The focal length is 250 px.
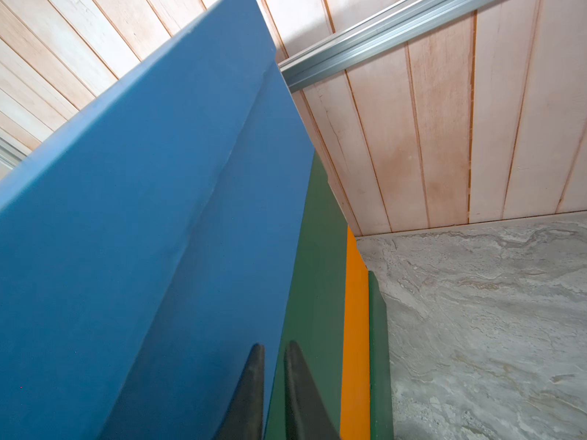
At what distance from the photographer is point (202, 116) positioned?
9.2 cm

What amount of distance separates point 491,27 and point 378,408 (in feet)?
1.41

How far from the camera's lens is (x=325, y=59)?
300 mm

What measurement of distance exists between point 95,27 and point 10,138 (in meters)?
0.44

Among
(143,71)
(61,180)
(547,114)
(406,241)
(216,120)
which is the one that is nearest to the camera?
(61,180)

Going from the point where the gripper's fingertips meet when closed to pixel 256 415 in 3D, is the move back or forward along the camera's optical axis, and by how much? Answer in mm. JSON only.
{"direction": "back", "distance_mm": 33}

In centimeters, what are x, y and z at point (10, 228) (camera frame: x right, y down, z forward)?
(-5.2, 0.2, 4.2)

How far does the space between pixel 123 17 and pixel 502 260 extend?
68.3cm

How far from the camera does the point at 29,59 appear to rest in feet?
1.29

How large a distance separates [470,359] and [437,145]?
0.30 meters

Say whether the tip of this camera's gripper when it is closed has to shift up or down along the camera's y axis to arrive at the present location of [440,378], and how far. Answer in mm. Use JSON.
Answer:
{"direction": "down", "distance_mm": 169}

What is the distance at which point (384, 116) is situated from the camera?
387 millimetres

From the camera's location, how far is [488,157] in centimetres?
40.4

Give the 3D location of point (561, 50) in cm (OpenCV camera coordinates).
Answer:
(29.3, -17.5, 29.2)

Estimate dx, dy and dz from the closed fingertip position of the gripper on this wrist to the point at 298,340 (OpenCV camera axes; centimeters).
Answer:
(0.9, 1.0, 3.8)

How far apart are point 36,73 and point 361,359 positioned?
2.253 ft

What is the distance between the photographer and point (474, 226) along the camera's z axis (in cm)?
47.9

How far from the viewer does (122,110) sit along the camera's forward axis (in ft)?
0.21

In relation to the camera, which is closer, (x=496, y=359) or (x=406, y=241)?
(x=496, y=359)

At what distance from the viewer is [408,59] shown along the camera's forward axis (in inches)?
12.79

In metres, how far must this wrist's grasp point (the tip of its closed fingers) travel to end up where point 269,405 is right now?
0.02

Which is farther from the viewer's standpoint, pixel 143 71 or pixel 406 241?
pixel 406 241

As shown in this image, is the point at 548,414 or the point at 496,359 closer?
the point at 548,414

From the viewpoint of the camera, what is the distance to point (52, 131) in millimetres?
506

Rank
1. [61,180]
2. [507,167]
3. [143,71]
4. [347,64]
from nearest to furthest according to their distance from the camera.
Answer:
[61,180]
[143,71]
[347,64]
[507,167]

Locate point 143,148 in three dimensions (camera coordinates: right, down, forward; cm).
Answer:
(-4.4, -1.9, 6.8)

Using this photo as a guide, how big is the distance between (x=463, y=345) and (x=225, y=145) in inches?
17.95
